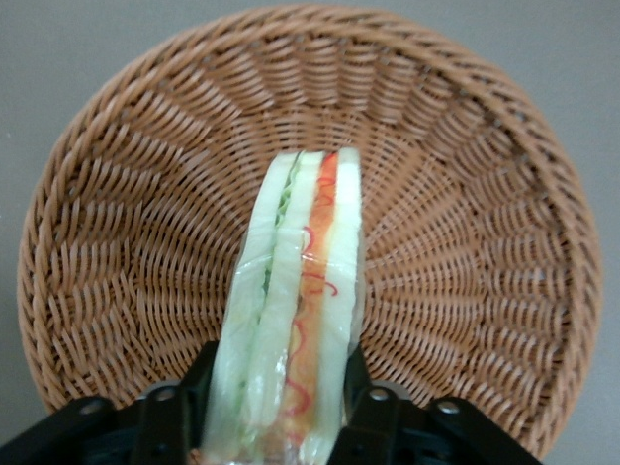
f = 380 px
<question>Is the spot at x=288, y=129 less than 0.52m away from where the picture was taken?</question>
<answer>Yes.</answer>
<question>Depth of the spot at x=213, y=439 from the viewer, in metres?</question>
<answer>Around 0.125m.</answer>
<question>I'd like to know the distance between the basket at x=470, y=213 and the spot at x=52, y=177. (in metres)
Write "unknown" for anything that's not in the picture.</question>
<answer>The distance is about 0.225m.</answer>
<question>Locate a sandwich with one point. Write "unknown" for anything that's not in the picture.</question>
<answer>x=297, y=301</answer>
